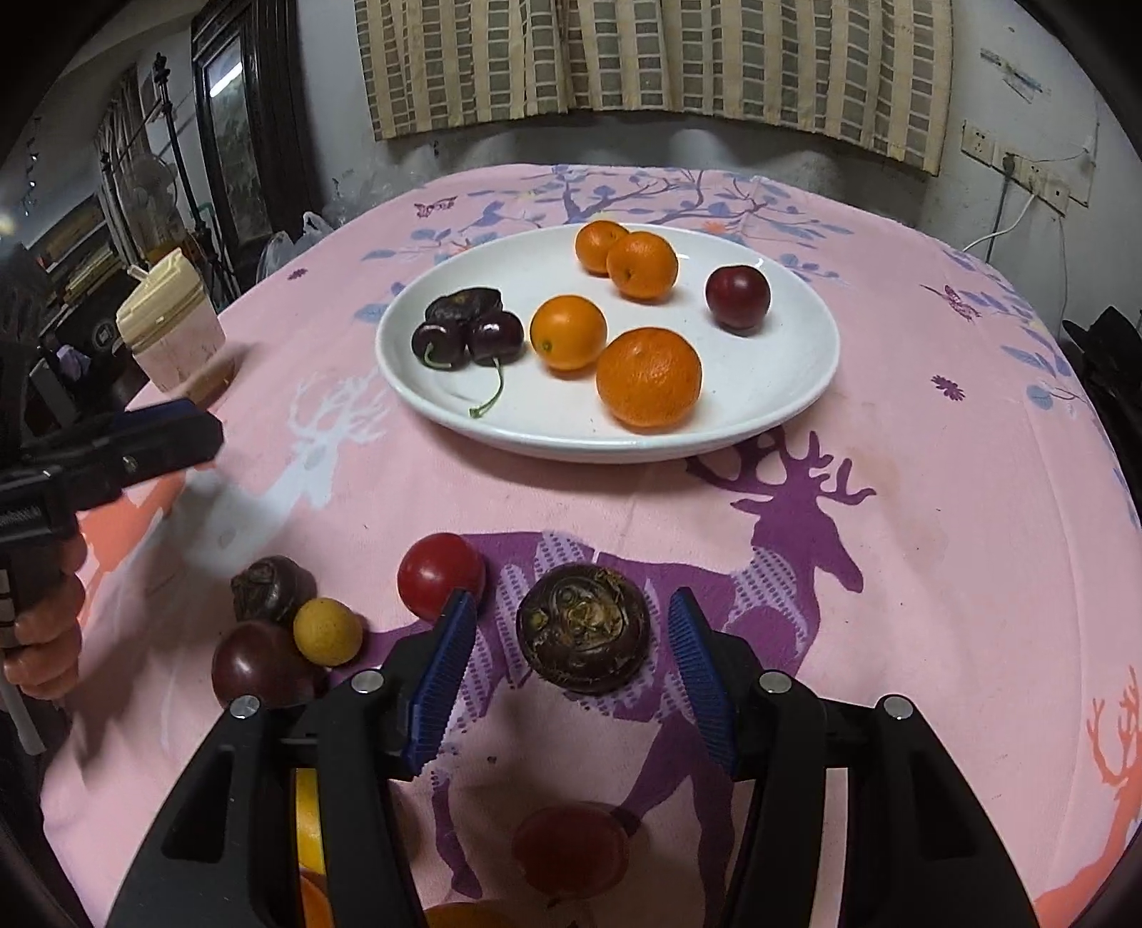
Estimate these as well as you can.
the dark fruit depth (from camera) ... 12.2cm
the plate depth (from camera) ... 15.4cm
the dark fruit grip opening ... 4.2cm
